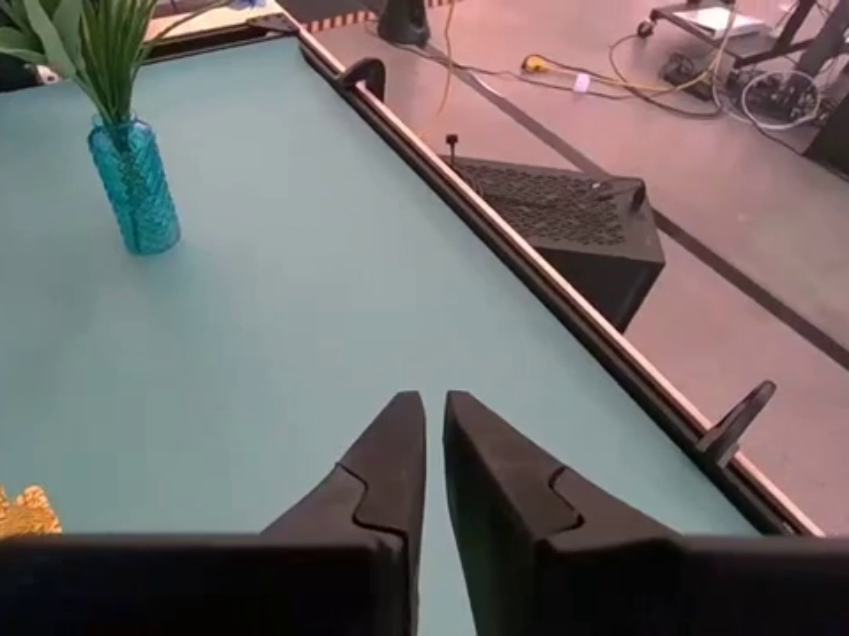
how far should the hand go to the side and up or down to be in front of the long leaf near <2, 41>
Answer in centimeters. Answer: 24.2 centimetres left and 9.3 centimetres up.
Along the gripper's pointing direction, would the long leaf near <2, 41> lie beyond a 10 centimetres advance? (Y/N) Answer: Y.
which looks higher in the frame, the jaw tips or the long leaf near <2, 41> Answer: The long leaf near <2, 41>.
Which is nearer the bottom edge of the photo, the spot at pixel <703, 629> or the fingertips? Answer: The spot at pixel <703, 629>.
